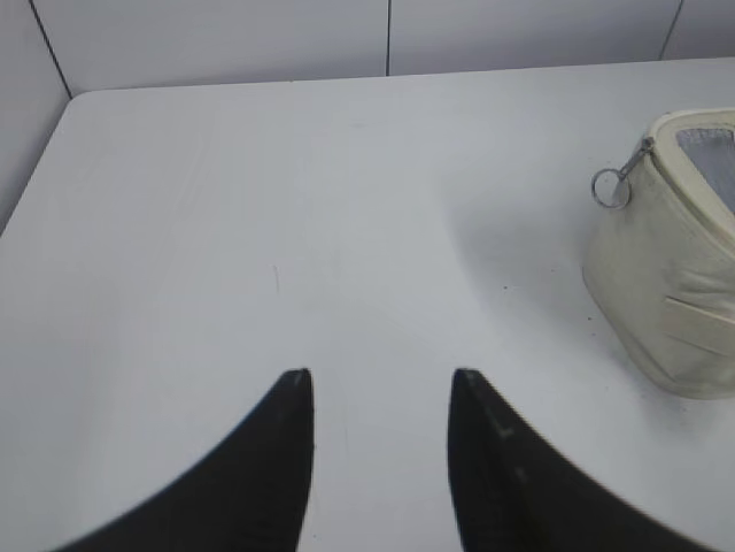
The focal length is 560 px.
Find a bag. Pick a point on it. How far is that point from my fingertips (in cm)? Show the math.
Where the fingertips would meet: pixel (380, 424), depth ≈ 12.0 cm
Bag: pixel (659, 261), depth ≈ 35.8 cm
Forward = object depth - fingertip depth = 35.8 - 12.0 = 23.8 cm
Right of the fingertips ≈ 18.1 cm
Down from the fingertips ≈ -3.3 cm
Distance = √(forward² + right² + down²) = √(23.8² + 18.1² + (-3.3)²) = 30.1 cm
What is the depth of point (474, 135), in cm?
61.8
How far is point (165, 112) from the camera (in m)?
0.648
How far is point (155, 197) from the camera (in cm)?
54.3
